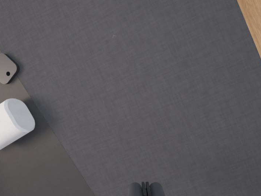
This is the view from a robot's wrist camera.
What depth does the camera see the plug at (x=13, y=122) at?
13.9 cm
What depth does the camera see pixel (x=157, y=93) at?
14.5 cm
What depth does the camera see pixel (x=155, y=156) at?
14.9 cm
